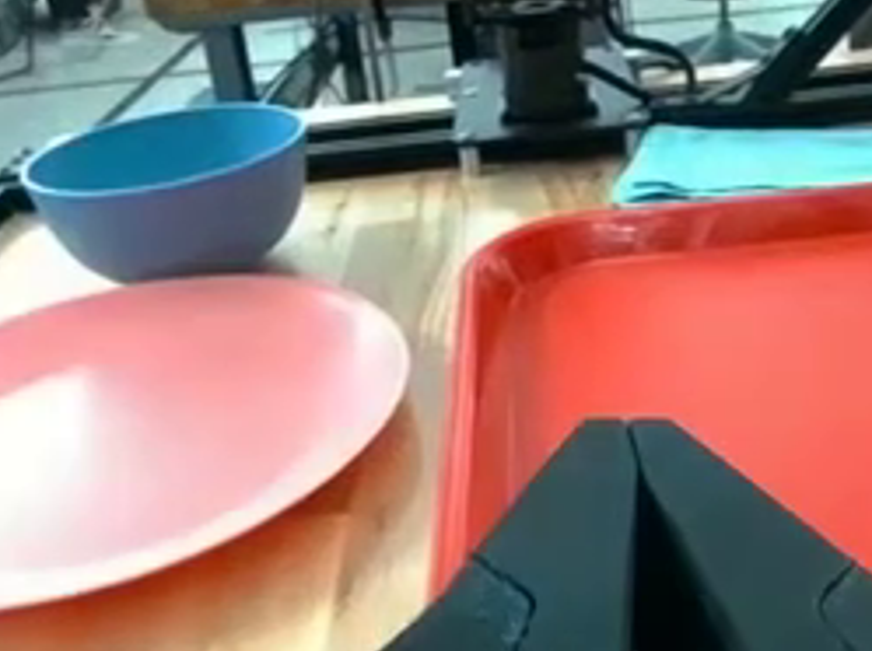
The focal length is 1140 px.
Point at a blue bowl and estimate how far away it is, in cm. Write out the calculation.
Pixel: (166, 190)
Edge pixels: (35, 209), (303, 179)
Size in the image = sqrt((303 - 35)^2 + (209 - 179)^2) = 270 px
Actual size ≈ 13.3 cm
Depth = focal length * actual size / size in the image = 1140 * 13.3 / 270 = 56.2 cm
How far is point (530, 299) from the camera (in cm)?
56.5
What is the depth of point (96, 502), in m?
0.440
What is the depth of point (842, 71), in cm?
80.2
